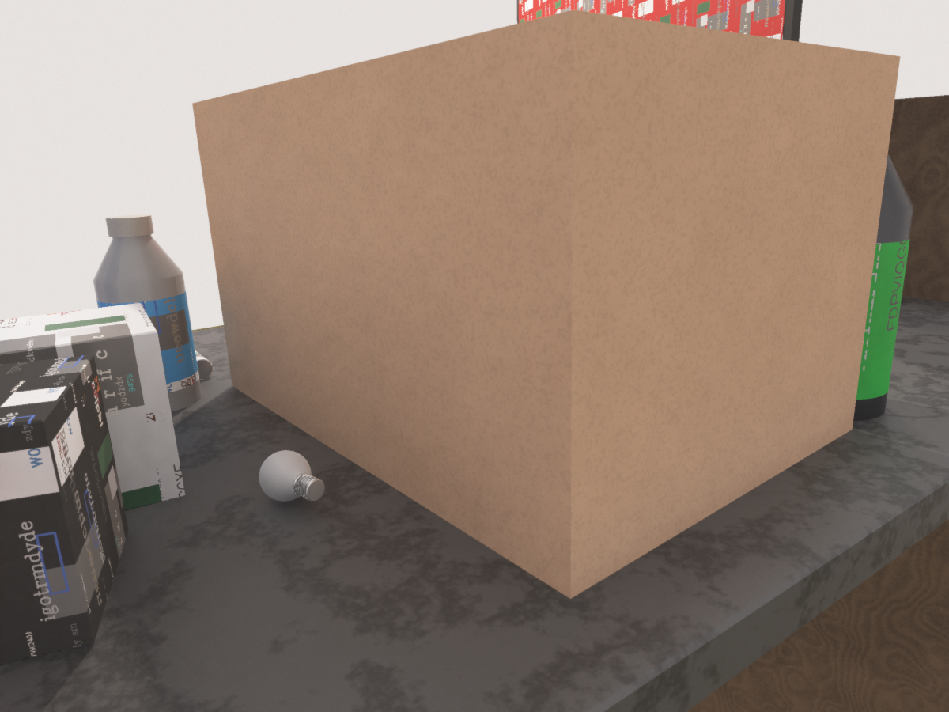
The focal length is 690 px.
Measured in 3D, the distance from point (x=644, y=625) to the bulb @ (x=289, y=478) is 19.1 cm.
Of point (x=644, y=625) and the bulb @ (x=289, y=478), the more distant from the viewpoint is the bulb @ (x=289, y=478).
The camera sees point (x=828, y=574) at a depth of 30.7 cm.
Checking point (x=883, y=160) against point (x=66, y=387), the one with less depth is point (x=66, y=387).
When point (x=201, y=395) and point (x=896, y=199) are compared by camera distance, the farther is point (x=201, y=395).
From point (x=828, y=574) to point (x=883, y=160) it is 23.6 cm.
